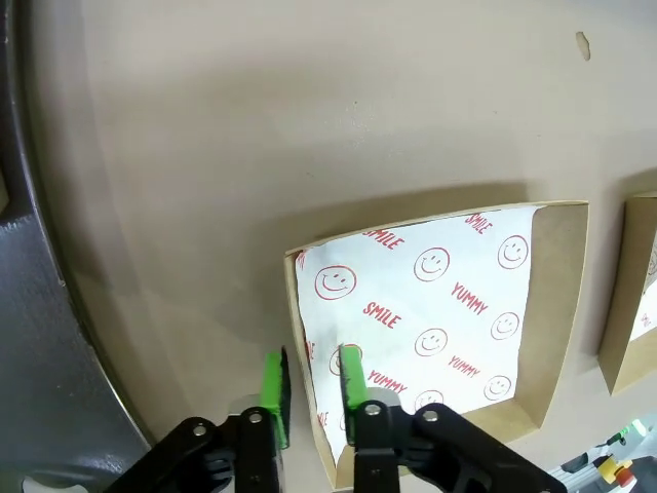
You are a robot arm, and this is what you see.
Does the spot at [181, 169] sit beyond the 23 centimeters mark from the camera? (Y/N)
N
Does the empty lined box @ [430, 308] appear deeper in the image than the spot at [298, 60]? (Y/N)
Y
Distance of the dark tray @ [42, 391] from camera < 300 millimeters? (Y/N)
Y
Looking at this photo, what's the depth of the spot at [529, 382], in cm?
19.2
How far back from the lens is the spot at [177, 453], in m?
0.082
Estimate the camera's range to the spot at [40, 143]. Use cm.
12.7
